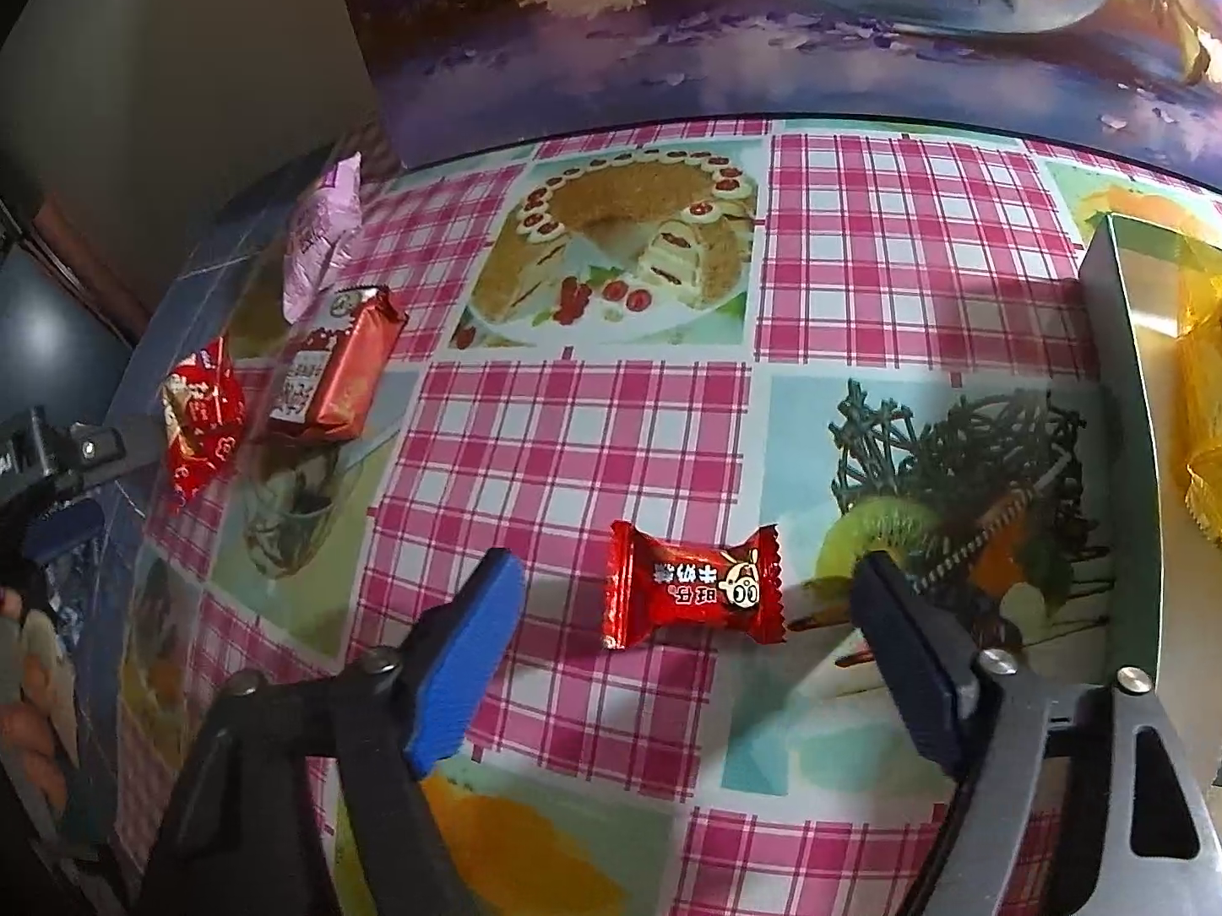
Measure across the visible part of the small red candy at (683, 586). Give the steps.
Physical size ≈ 3.9 cm
Edges: (605, 586), (781, 586)
Size in the image = 781 - 605 = 176 px
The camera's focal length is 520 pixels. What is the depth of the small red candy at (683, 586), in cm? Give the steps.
Distance from the camera = focal length · physical size / size in the image = 520 · 3.9 / 176 = 11.5 cm
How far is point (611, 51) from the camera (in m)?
0.204
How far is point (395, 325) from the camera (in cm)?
19.3
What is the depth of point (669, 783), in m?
0.104
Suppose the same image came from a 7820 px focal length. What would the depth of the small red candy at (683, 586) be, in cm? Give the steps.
Distance from the camera = focal length · physical size / size in the image = 7820 · 3.9 / 176 = 173.3 cm
